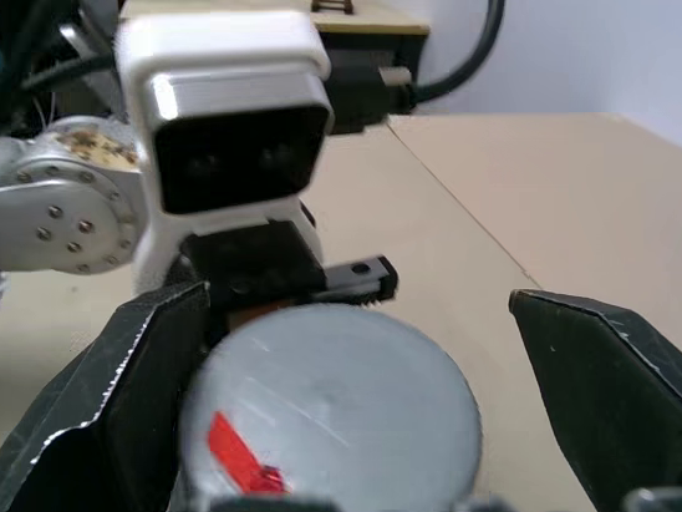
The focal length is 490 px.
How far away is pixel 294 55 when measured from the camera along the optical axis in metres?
0.11

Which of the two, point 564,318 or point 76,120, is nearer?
point 564,318

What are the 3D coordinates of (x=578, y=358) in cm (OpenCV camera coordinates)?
(3.8, 1.6, 8.0)

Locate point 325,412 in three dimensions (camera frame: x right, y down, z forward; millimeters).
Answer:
(-2, 24, 77)

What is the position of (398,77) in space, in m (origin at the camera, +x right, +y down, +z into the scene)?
(0.016, -0.050, 0.139)

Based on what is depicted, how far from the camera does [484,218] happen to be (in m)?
0.49

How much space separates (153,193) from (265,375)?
0.212 ft

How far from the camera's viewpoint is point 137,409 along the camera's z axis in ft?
0.21

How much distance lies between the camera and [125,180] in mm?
190

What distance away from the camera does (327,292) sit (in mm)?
140

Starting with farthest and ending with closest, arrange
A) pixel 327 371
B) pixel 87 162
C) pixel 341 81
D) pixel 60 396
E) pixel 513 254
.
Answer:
pixel 513 254 → pixel 87 162 → pixel 341 81 → pixel 327 371 → pixel 60 396

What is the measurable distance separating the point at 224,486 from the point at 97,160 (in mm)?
159

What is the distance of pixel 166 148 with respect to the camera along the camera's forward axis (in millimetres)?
106

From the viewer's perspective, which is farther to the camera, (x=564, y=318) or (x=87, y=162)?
(x=87, y=162)

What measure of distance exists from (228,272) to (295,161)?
0.04 meters

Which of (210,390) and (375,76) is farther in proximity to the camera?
(375,76)

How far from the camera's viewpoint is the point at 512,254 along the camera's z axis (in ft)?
1.46

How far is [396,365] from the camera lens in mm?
86

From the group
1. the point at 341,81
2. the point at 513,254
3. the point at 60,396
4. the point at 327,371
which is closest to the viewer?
the point at 60,396

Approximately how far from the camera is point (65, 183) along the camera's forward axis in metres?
0.18

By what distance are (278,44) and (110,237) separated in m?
0.13

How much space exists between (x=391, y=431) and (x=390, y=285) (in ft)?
0.27

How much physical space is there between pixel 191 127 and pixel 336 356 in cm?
5.7
